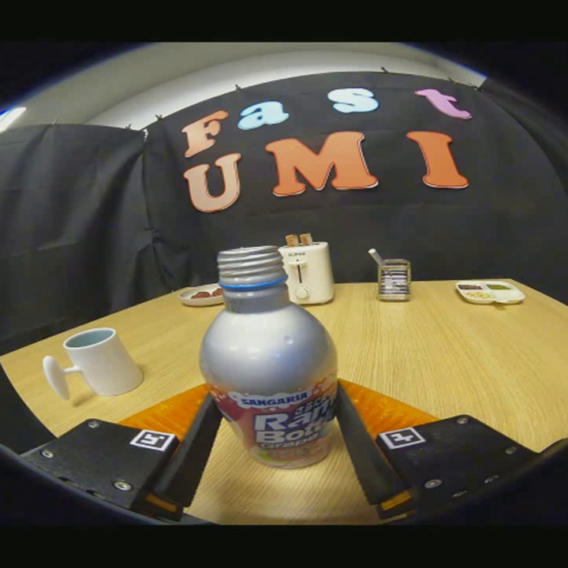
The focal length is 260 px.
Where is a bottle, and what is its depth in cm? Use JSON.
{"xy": [268, 367], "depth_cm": 9.5}
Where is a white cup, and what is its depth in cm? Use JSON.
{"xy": [99, 362], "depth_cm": 24.7}
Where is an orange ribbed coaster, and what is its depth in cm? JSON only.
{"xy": [390, 410], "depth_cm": 9.8}
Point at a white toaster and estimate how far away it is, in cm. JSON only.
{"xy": [308, 273], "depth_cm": 56.4}
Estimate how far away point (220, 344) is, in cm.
10.3
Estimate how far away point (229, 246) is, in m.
0.995
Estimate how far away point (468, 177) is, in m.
0.572
